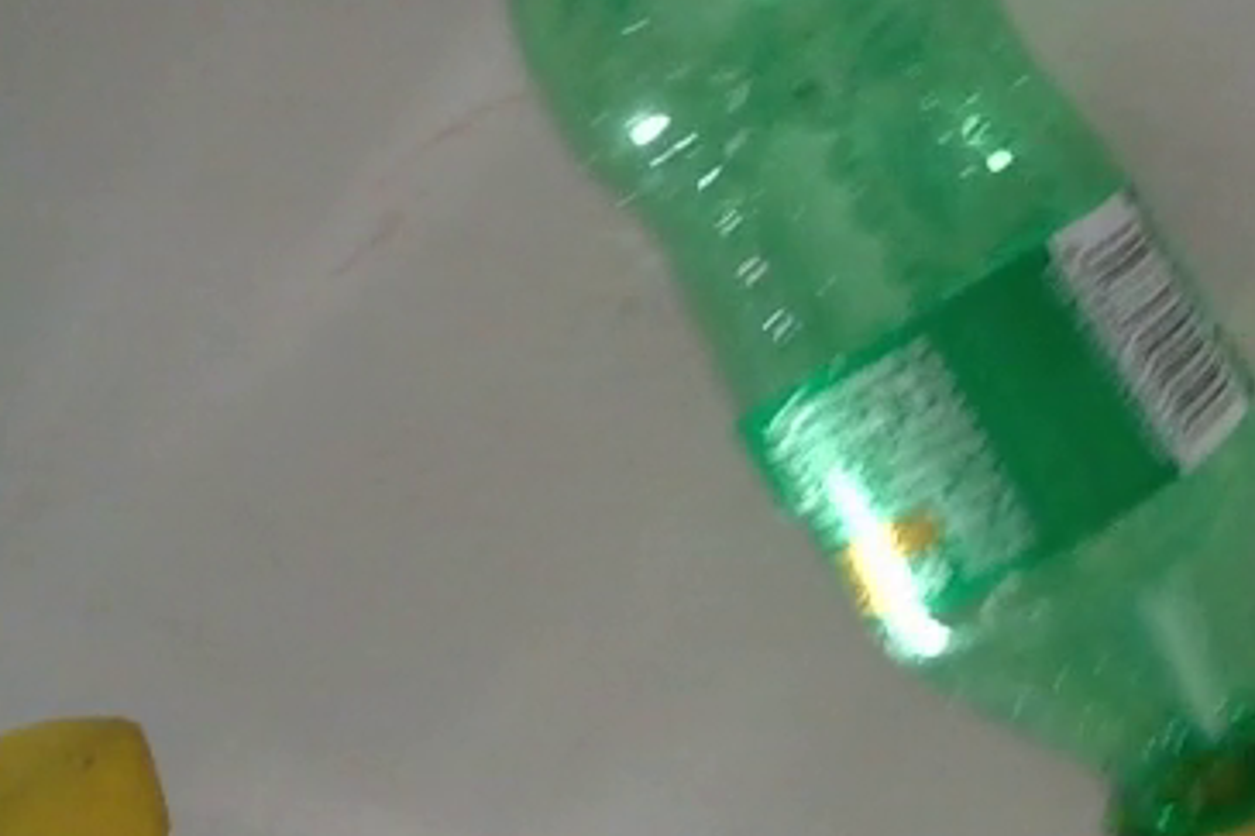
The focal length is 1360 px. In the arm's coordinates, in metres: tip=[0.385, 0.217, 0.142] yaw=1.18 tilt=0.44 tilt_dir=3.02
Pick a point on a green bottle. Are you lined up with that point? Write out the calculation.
Green bottle: pixel (995, 397)
Where the gripper would land: (883, 573)
Gap right in the image ≈ 0.013 m
Gap up in the image ≈ 0.021 m
Image right, in the arm's axes = (cos(yaw), sin(yaw)) = (cos(1.18), sin(1.18)) = (0.381, 0.925)
Image up, in the arm's axes = (-sin(yaw), cos(yaw)) = (-0.925, 0.381)
Move = gap right × image right + gap up × image up = 0.013 × (0.381, 0.925) + 0.021 × (-0.925, 0.381) = (-0.014, 0.020) m
Goal = tip + move = (0.385, 0.217) + (-0.014, 0.020) = (0.371, 0.237) m
Length of the move = √((-0.014)² + 0.020²) = 0.024 m
Lined up (within 0.02 m)? 0.024 ≥ 0.02, so no
